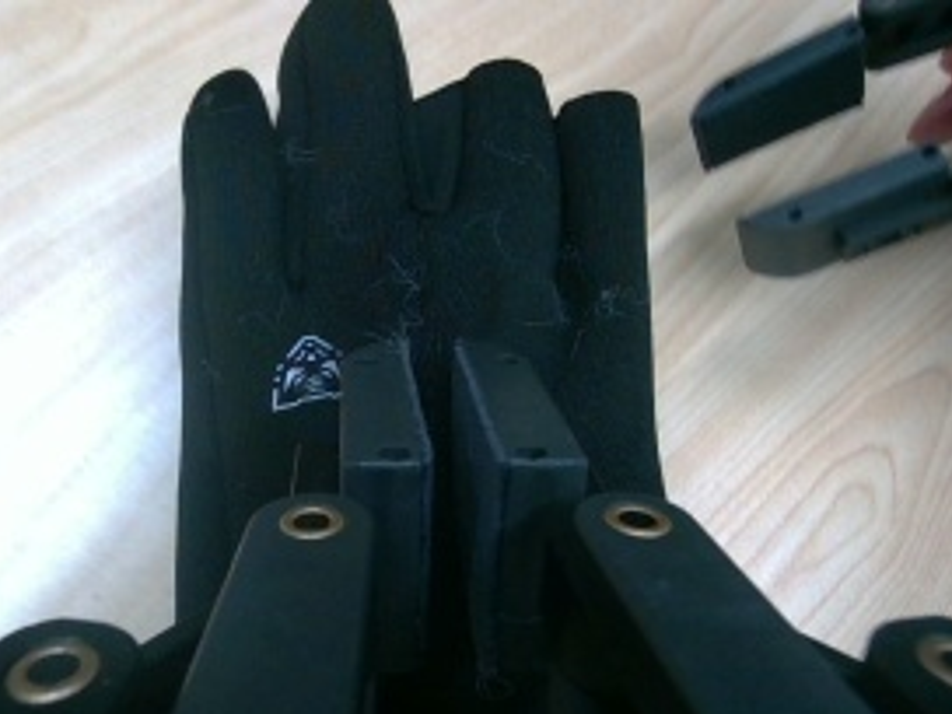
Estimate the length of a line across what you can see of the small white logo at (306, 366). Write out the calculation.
Actual span ≈ 1.2 cm
Opposite edges: (303, 403), (309, 336)
Span in pixels = √((309 - 303)² + (403 - 336)²) = 67 px
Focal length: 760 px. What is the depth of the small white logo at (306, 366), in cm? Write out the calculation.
Distance from the camera = focal length · actual span / span in pixels = 760 · 1.2 / 67 = 13.6 cm
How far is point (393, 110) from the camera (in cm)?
14.1
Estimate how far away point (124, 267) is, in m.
0.186
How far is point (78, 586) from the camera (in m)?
0.155
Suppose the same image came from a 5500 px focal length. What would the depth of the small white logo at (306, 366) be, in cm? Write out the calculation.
Distance from the camera = focal length · actual span / span in pixels = 5500 · 1.2 / 67 = 98.5 cm
